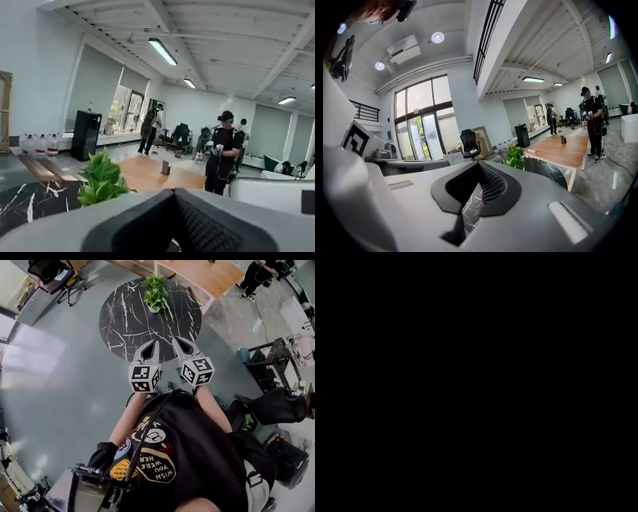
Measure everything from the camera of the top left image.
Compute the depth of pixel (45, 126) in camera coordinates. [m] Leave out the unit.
2.893
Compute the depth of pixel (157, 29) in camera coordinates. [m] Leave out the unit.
2.664
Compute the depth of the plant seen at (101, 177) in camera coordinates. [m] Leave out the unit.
0.552
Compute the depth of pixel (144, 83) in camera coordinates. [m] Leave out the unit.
4.953
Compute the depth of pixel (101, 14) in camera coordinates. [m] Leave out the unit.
2.530
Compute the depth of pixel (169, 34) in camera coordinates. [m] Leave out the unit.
2.319
